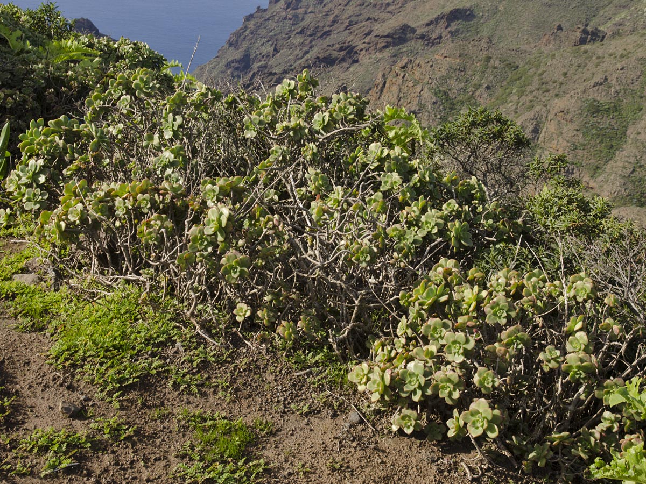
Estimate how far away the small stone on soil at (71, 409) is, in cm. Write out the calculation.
Opposite edges: (58, 406), (80, 413)
Actual span ≈ 11.2 cm
Span in pixels = sqrt((80 - 58)^2 + (413 - 406)^2) = 23 px
Focal length ≈ 540 px
Distance = focal length * actual span / span in pixels = 540 * 11.2 / 23 = 263.0 cm
